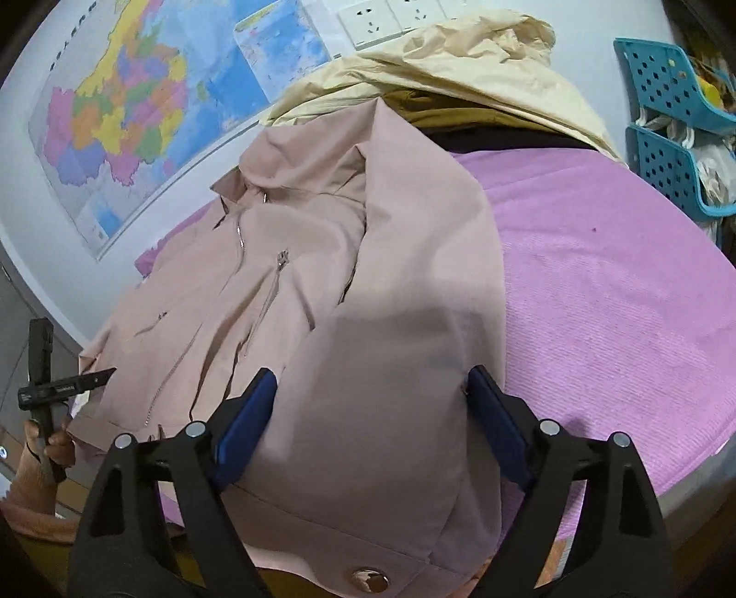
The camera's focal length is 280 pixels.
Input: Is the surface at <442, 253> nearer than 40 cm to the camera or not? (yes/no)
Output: Yes
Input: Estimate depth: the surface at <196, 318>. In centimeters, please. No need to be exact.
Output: 23 cm
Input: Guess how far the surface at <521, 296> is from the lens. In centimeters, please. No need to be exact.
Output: 15 cm
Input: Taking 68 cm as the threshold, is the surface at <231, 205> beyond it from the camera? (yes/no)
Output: No
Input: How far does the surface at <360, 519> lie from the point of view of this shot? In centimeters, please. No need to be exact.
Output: 8 cm
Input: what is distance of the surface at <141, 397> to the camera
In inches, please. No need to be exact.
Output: 7 in
